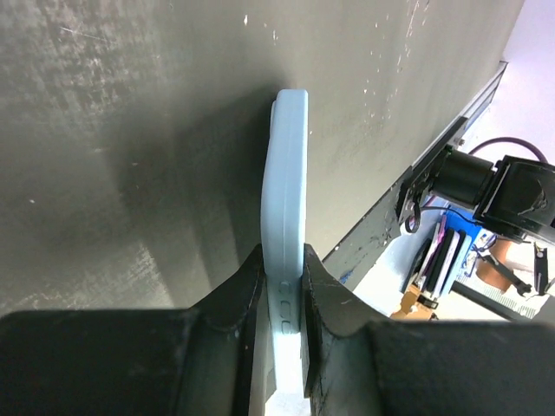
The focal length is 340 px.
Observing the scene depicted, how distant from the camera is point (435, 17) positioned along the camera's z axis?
9.49 inches

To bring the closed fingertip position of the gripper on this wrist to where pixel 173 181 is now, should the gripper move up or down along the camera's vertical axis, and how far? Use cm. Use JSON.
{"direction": "up", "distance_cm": 2.8}

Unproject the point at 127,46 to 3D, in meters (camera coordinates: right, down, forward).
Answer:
(-0.039, -0.041, 0.085)

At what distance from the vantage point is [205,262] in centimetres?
15.2

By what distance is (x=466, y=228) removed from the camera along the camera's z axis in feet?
2.47

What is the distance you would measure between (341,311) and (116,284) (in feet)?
0.27

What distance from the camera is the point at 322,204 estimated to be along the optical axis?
0.23 m

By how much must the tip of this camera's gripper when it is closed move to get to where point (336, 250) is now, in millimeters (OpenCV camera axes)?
(46, 17, 144)

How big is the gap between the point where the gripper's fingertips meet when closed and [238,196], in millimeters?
32

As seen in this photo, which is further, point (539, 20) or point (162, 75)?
point (539, 20)

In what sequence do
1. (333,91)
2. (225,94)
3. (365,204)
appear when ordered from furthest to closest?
(365,204)
(333,91)
(225,94)

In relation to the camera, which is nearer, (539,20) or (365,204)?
(365,204)

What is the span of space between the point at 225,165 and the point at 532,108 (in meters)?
0.69

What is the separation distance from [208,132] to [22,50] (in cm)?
5.7

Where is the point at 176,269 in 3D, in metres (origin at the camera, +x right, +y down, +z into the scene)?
(-0.043, 0.025, 0.138)

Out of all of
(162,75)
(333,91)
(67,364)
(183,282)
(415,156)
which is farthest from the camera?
(415,156)

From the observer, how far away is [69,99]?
3.15 inches

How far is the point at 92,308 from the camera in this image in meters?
0.11

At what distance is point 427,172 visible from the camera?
406 millimetres

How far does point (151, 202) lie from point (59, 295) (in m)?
0.04

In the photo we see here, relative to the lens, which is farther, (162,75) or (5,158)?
(162,75)

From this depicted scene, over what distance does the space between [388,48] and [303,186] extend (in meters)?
0.16

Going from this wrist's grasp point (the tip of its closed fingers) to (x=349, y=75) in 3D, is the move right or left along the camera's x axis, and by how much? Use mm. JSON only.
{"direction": "right", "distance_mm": 36}

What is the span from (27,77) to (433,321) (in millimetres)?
89

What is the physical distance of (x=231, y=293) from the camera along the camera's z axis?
9.0 centimetres

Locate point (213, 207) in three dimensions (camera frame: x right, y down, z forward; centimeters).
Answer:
(-2.8, 0.0, 14.0)

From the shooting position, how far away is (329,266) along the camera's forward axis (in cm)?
29.5
